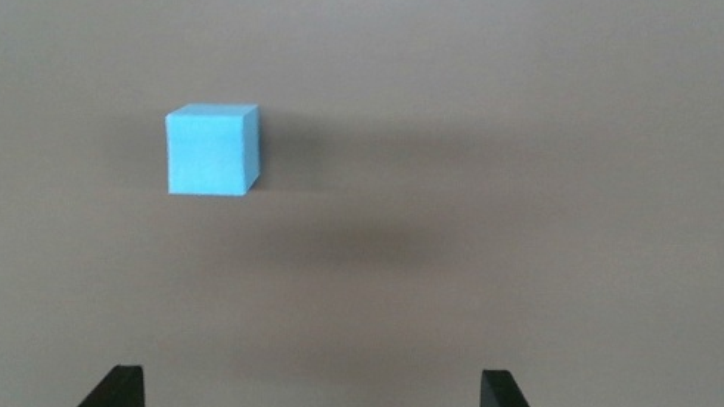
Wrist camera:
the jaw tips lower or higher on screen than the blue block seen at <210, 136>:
lower
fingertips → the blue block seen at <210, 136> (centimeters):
28
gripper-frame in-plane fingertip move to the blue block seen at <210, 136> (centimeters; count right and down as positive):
[-9, -6]
